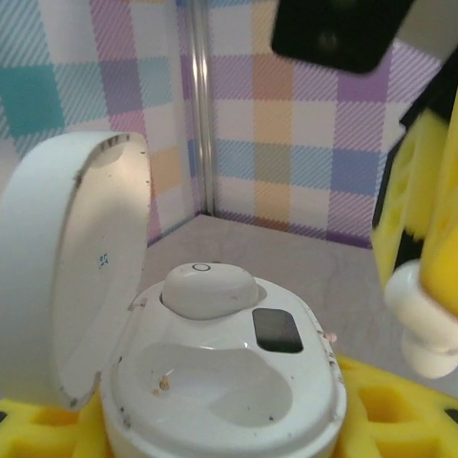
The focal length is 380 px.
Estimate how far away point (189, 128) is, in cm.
84.3
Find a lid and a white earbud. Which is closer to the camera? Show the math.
Lid: at (33, 334), depth: about 5.0 cm
White earbud: at (199, 291), depth: about 7.6 cm
Compare the depths: 5.0 < 7.6
Closer to the camera: lid
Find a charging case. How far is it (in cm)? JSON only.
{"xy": [210, 364], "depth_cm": 6.5}
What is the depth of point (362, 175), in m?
0.72
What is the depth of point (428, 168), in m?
0.10
